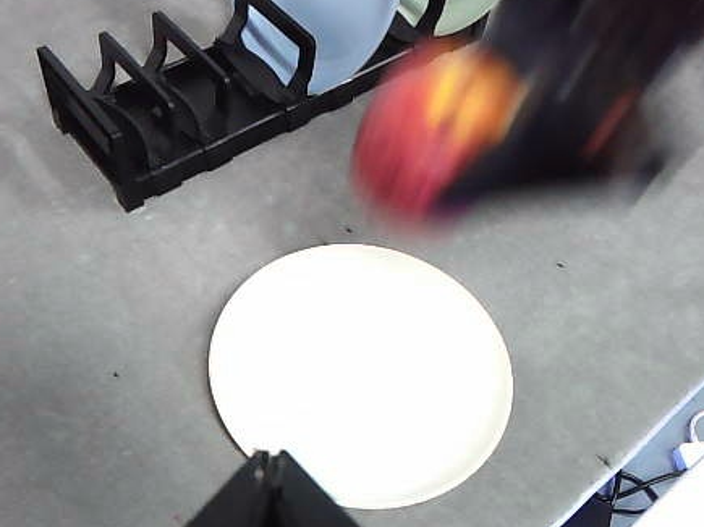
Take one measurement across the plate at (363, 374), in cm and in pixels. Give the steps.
Actual size ≈ 20.7 cm
Edges: (228, 301), (497, 445)
Size in the image = sqrt((497 - 228)^2 + (445 - 301)^2) = 305 px
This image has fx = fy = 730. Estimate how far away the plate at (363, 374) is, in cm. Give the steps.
Depth = focal length * actual size / size in the image = 730 * 20.7 / 305 = 49.5 cm
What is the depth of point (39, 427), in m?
0.481
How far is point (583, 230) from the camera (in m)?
0.591
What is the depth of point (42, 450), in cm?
47.3
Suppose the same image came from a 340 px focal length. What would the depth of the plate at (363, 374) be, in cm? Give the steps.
Depth = focal length * actual size / size in the image = 340 * 20.7 / 305 = 23.1 cm
